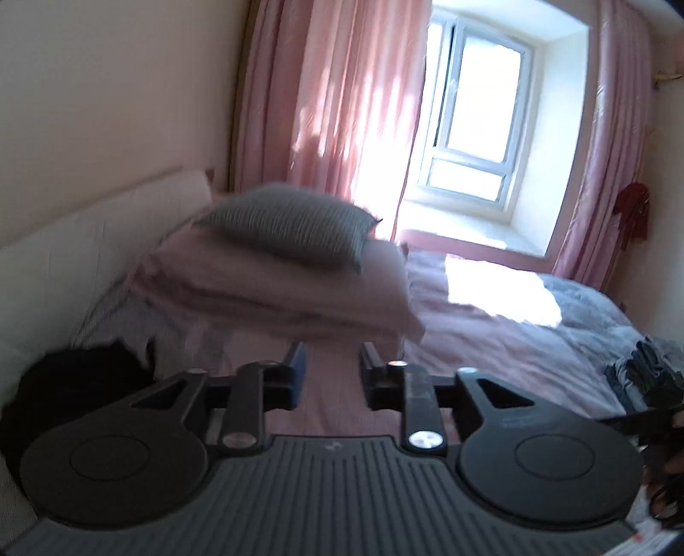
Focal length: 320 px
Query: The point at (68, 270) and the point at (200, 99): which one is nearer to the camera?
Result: The point at (68, 270)
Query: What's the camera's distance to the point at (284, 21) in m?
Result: Around 1.27 m
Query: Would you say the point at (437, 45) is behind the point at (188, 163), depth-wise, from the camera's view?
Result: Yep
